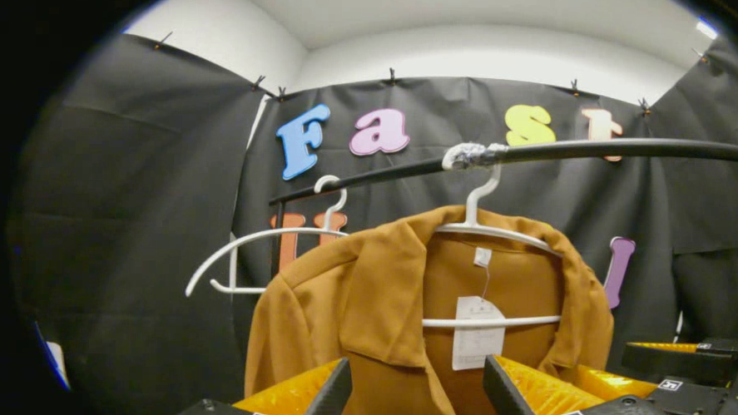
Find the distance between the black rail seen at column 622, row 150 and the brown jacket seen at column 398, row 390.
roughly 288 millimeters
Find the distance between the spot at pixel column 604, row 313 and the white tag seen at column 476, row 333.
roughly 139 millimeters
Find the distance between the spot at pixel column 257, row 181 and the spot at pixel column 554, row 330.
roughly 1013 millimeters
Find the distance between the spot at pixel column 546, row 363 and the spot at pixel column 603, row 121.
roughly 970 millimeters
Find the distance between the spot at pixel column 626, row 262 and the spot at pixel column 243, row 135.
roughly 1443 millimeters
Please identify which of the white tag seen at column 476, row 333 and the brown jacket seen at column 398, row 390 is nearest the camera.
the brown jacket
